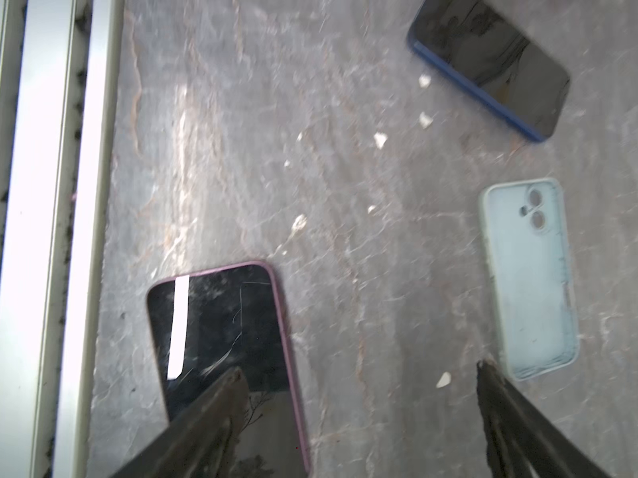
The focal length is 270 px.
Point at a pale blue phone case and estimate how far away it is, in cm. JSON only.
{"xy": [521, 208], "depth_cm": 23.2}
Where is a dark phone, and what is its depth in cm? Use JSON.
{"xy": [462, 37], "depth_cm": 21.6}
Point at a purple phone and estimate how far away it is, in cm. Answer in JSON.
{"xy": [218, 326], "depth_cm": 16.5}
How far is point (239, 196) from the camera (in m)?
0.18
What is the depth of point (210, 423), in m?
0.07
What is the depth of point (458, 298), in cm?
21.4
